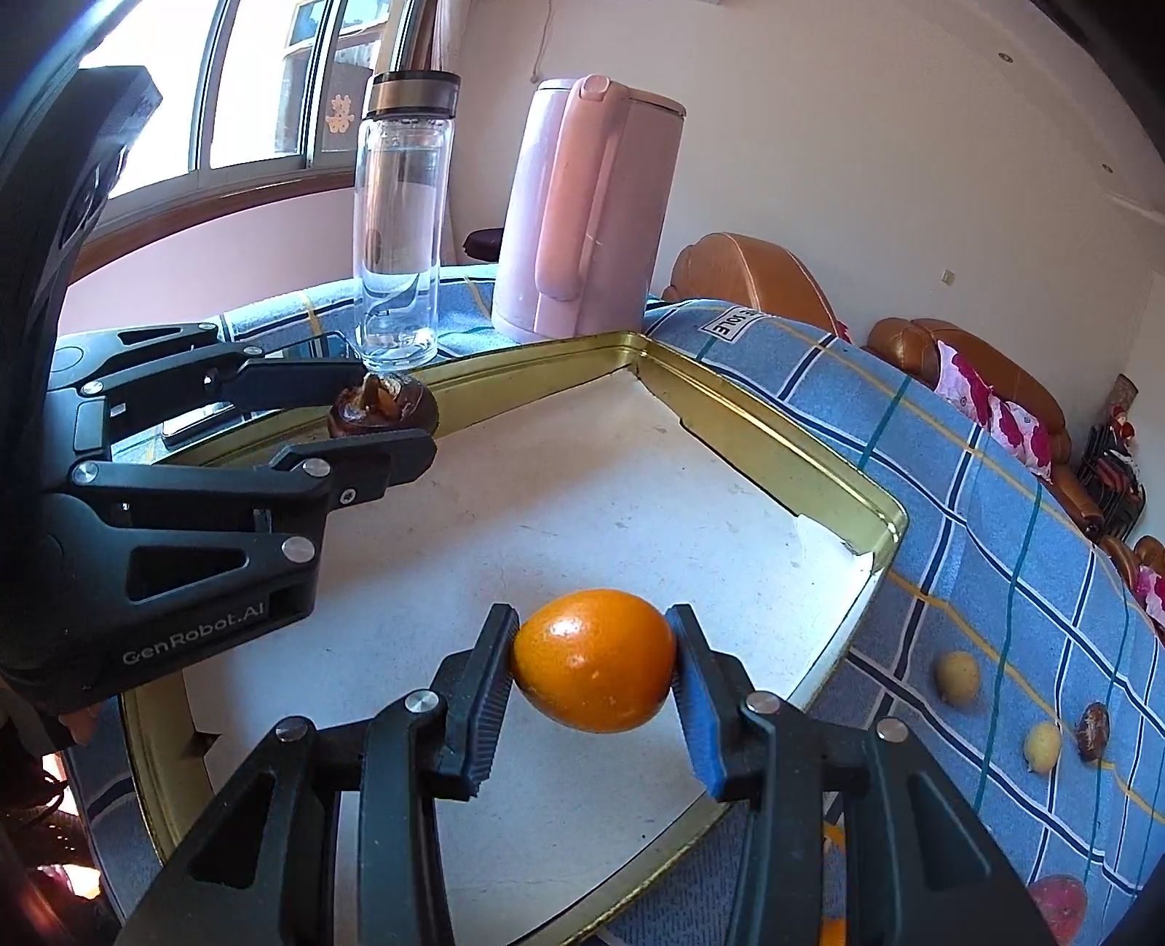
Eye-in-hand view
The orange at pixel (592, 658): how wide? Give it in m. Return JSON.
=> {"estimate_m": 0.04}
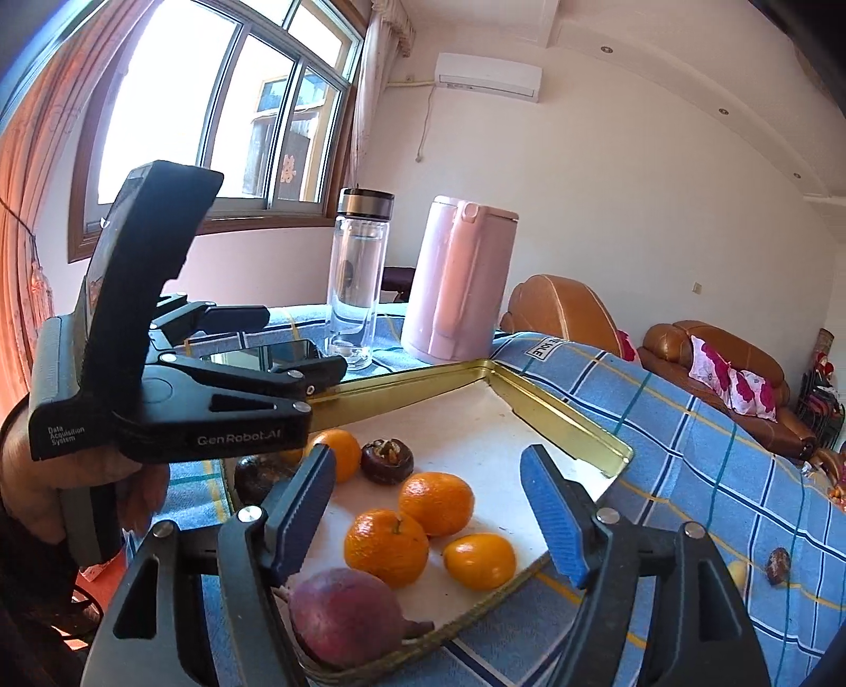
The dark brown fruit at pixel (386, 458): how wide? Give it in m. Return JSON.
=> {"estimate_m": 0.04}
